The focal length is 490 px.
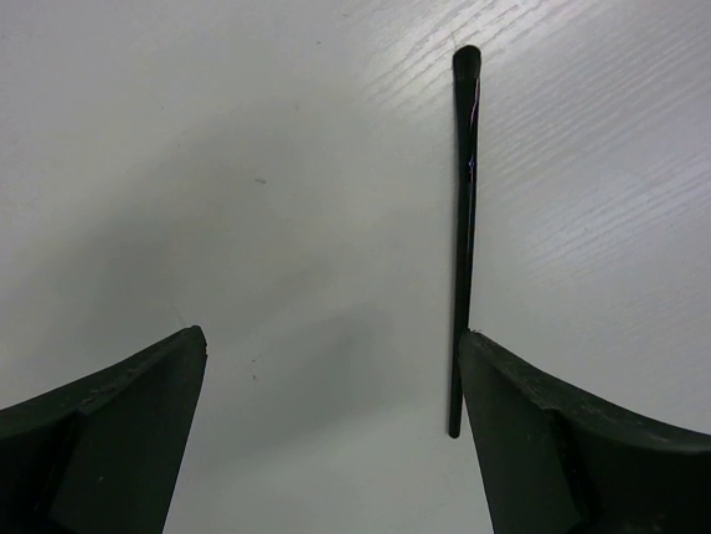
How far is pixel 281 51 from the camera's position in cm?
18.9

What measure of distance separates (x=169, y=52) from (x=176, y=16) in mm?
13

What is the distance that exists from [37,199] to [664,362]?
0.966ft

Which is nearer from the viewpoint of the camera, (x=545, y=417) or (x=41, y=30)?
(x=545, y=417)

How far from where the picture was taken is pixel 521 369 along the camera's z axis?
0.354 feet

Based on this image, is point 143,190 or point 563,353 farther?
point 563,353

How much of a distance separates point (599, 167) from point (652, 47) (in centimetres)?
4.7

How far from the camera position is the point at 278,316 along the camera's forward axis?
0.222 meters

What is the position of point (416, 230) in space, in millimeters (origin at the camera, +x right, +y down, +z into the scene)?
(26, -16, 211)

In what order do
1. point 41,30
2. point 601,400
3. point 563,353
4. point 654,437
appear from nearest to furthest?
point 654,437
point 601,400
point 41,30
point 563,353

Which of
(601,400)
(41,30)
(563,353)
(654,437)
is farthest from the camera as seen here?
(563,353)

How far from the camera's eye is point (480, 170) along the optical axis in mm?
204

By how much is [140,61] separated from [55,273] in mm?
100

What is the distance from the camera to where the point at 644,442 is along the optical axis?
63 millimetres

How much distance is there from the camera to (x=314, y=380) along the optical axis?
232 millimetres

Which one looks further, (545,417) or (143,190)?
(143,190)

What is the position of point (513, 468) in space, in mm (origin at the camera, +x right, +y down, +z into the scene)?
(33, 42, 100)

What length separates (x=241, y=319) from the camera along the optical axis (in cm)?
22.3

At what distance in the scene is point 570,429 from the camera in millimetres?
75

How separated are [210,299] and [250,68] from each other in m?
0.100

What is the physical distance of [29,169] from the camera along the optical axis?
7.91 inches

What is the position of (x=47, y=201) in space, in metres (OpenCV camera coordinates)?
(-0.131, -0.028, 0.205)

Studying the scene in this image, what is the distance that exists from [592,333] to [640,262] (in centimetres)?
3.8
